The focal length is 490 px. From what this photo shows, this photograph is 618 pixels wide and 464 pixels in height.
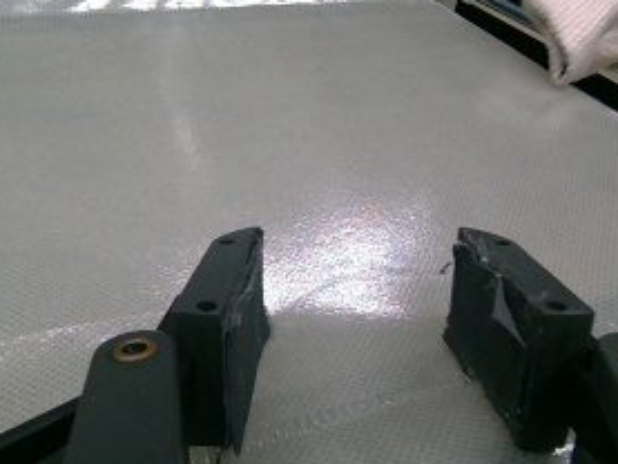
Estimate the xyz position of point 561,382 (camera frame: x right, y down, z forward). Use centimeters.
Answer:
(4.1, 2.5, 7.7)

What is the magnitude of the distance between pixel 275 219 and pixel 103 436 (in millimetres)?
139

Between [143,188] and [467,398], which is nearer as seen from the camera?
[467,398]

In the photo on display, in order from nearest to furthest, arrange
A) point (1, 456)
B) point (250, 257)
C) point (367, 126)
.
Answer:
point (1, 456)
point (250, 257)
point (367, 126)

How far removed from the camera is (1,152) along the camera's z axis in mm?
224

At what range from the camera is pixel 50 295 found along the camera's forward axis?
0.15 meters

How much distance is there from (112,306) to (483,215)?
0.466ft

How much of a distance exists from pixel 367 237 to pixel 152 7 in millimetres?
329

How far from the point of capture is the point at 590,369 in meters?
0.07

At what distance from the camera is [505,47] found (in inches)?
14.05

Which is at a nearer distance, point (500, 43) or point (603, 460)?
point (603, 460)

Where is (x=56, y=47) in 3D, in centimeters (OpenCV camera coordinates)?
(-16.7, -12.2, 32.7)

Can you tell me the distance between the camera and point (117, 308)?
147 mm

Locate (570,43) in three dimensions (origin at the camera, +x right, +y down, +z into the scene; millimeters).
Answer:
(151, -109, 279)

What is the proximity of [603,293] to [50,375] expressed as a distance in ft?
0.56

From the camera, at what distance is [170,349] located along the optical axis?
69 mm

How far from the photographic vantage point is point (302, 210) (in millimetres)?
194

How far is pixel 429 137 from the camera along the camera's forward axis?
24.5 cm

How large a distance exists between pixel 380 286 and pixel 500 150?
118mm

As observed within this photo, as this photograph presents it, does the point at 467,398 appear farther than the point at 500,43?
No

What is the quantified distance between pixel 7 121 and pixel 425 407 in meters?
0.24

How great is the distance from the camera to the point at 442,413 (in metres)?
0.10

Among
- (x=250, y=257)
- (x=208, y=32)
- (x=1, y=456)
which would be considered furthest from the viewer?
(x=208, y=32)
